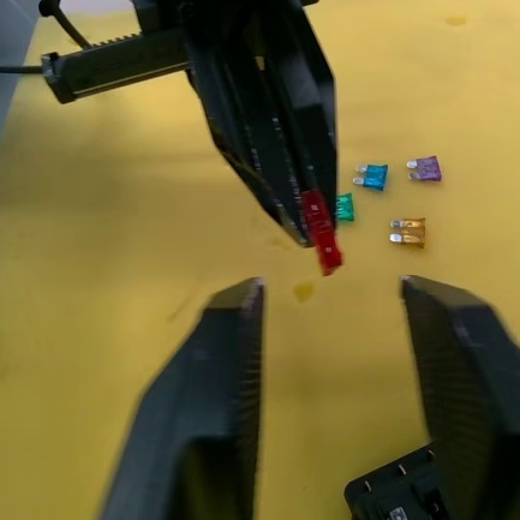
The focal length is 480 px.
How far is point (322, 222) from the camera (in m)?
0.109
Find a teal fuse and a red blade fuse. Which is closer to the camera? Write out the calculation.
Teal fuse: at (376, 173), depth ≈ 28.1 cm
Red blade fuse: at (314, 205), depth ≈ 11.0 cm
Comparison: 11.0 < 28.1
Closer: red blade fuse
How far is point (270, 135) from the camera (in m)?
0.118
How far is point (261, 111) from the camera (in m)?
0.120
